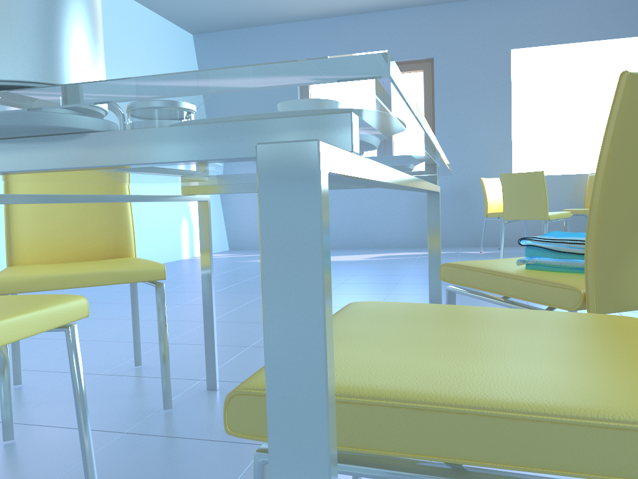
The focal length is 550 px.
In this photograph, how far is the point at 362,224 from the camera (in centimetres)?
603

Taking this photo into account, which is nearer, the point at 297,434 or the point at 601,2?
the point at 297,434

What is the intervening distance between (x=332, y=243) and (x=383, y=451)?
18.8 feet

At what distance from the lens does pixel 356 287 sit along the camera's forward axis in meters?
3.36

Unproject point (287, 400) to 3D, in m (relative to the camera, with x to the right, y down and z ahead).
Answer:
(-0.02, 0.08, 0.27)

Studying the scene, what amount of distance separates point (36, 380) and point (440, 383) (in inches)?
65.0

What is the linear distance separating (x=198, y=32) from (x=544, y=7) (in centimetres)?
369

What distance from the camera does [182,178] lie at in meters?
1.06

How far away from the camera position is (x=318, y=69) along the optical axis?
0.25 meters

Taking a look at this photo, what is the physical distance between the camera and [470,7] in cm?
558

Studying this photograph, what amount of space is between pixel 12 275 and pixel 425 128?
115cm

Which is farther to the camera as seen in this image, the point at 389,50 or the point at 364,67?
the point at 389,50

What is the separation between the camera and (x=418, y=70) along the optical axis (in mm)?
5817

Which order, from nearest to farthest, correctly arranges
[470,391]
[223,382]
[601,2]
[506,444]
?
[506,444]
[470,391]
[223,382]
[601,2]

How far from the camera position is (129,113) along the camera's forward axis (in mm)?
315

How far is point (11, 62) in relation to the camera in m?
0.36

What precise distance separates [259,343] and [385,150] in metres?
1.59

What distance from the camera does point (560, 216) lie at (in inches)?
169

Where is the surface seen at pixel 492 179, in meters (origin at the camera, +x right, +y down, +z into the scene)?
(1.66, -0.57, 5.28)

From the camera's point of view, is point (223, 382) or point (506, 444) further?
point (223, 382)

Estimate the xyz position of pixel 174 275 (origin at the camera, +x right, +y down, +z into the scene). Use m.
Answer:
(-1.11, 0.28, 4.25)

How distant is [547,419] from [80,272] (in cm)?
119

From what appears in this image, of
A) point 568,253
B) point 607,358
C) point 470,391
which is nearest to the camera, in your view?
point 470,391
